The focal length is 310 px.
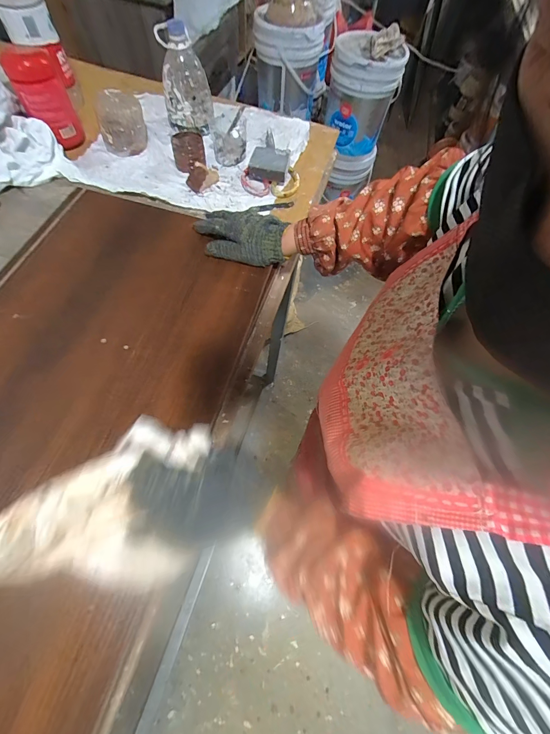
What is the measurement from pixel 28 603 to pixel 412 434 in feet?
1.22

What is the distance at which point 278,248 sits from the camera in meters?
0.45

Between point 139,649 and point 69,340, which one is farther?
point 69,340

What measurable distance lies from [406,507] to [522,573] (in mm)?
59

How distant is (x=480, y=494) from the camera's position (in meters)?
0.17

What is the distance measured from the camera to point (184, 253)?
473 millimetres

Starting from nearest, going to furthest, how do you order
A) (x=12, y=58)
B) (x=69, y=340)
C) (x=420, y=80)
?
(x=69, y=340) < (x=12, y=58) < (x=420, y=80)

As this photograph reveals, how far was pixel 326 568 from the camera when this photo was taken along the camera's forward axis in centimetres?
29.2

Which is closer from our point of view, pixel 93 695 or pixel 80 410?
pixel 93 695

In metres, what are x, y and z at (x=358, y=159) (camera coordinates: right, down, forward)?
(0.399, -0.991, 1.470)

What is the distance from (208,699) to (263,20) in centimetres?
232.7

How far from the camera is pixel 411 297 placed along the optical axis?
26.9cm

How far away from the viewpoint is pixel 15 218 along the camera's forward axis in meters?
0.55

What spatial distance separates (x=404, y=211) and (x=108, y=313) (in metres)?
0.41

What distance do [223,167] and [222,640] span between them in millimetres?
1304

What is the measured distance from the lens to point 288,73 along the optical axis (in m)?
1.24

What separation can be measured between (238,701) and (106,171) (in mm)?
1409

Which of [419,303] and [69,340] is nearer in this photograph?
[419,303]

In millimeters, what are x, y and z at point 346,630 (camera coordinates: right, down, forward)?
(63, 232, 271)

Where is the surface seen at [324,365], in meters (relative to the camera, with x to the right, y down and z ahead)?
(0.224, -0.008, 1.391)

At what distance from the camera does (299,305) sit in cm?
149.8

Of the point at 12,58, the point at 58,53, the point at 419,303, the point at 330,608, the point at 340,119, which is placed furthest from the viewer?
the point at 340,119

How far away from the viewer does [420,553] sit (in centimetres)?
19.8
